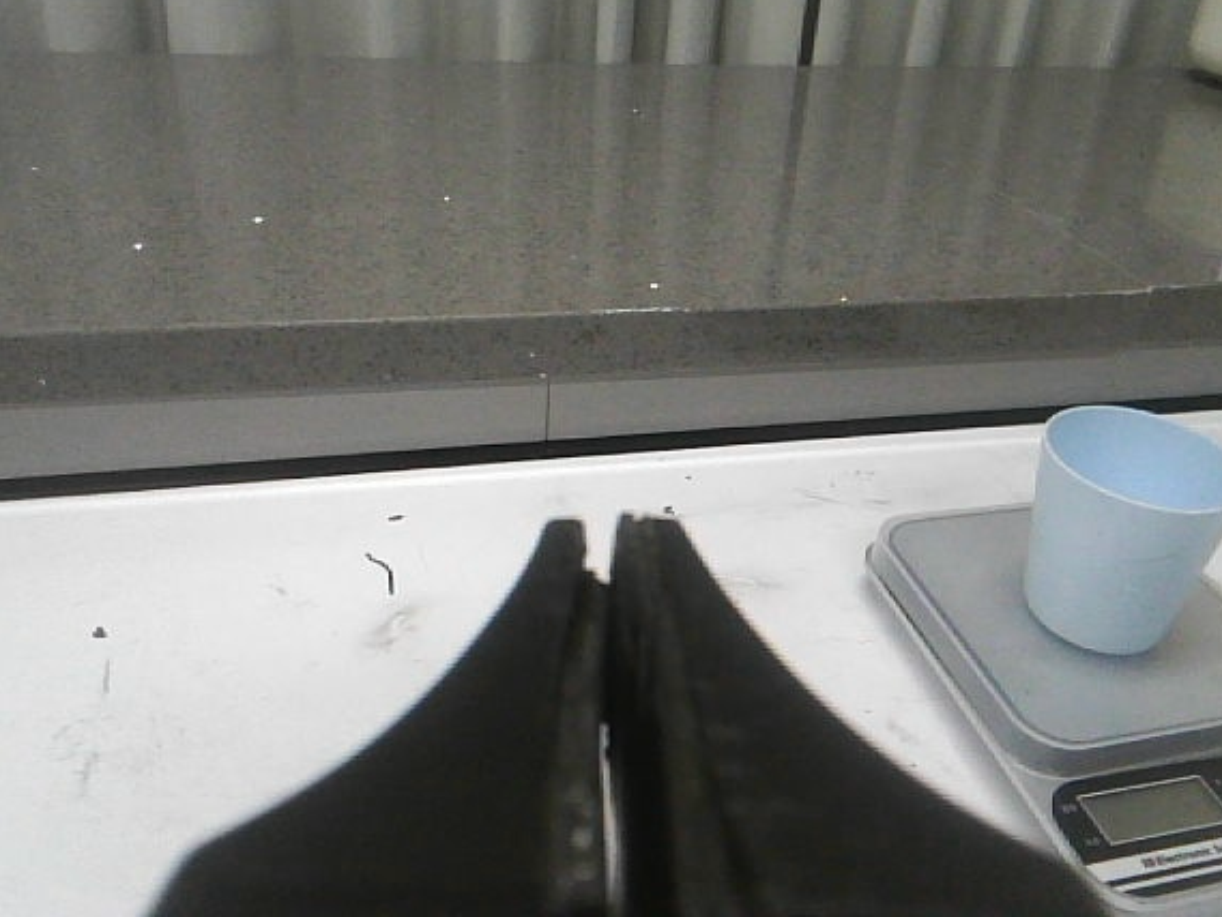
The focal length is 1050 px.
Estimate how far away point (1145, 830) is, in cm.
38.6
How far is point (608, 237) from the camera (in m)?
0.681
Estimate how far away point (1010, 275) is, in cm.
65.9
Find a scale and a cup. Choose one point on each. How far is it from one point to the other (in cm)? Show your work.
Scale: pixel (1154, 761), depth ≈ 41.3 cm
Cup: pixel (1104, 507), depth ≈ 40.3 cm
Offset across the image ≈ 10.3 cm
Depth offset = 41.3 - 40.3 = 1.0 cm
Distance = sqrt(offset across the image^2 + depth offset^2) = sqrt(10.3^2 + 1.0^2) = 10.3 cm
